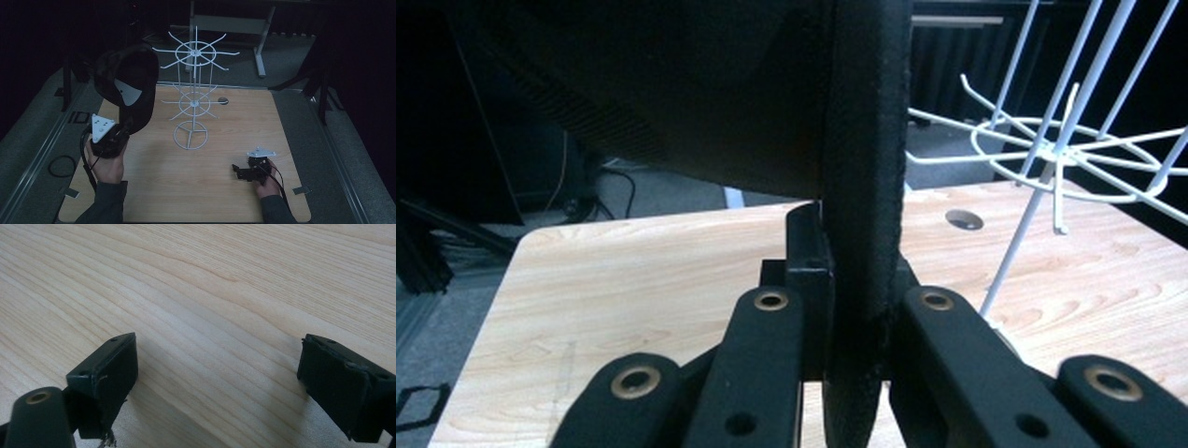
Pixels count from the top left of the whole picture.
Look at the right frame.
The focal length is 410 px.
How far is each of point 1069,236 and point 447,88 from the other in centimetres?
146.8

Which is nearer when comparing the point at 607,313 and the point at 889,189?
the point at 889,189

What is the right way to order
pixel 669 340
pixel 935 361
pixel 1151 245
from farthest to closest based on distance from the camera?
1. pixel 1151 245
2. pixel 669 340
3. pixel 935 361

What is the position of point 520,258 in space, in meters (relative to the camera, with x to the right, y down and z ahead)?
(-0.293, 0.037, 0.433)

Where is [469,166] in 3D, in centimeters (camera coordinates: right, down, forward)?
(-97.3, -17.3, 121.4)

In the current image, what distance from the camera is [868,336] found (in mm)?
72

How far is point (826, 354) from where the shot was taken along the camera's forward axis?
0.085 metres

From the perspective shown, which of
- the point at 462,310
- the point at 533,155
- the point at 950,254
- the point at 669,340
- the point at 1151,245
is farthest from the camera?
the point at 533,155

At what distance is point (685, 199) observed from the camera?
160.9 centimetres

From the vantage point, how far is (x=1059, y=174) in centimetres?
21.4

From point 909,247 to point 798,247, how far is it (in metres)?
0.424

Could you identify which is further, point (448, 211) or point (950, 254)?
point (448, 211)

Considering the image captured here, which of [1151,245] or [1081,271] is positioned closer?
[1081,271]

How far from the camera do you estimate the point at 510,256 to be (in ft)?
4.039

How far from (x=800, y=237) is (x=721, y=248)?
1.250ft

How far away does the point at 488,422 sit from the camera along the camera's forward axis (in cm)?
28.9

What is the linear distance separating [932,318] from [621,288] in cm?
39.0

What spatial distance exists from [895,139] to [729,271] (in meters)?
0.387

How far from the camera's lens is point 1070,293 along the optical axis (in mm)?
437

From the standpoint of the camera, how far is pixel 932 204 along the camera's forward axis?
1.894ft

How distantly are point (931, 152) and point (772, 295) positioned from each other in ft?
7.240

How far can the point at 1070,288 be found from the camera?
1.458ft

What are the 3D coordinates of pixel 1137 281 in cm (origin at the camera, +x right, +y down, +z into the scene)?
(39.8, 6.5, 46.2)
